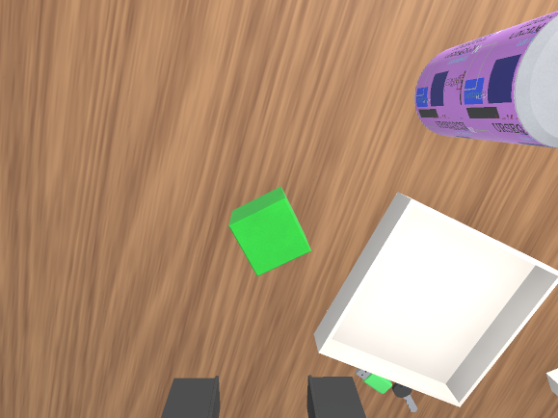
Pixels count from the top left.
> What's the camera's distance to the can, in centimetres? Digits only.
17.3
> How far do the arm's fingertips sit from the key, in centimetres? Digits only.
32.1
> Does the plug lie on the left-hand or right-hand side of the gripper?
right
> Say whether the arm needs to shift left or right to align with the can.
right
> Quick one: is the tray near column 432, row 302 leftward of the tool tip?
Nope.
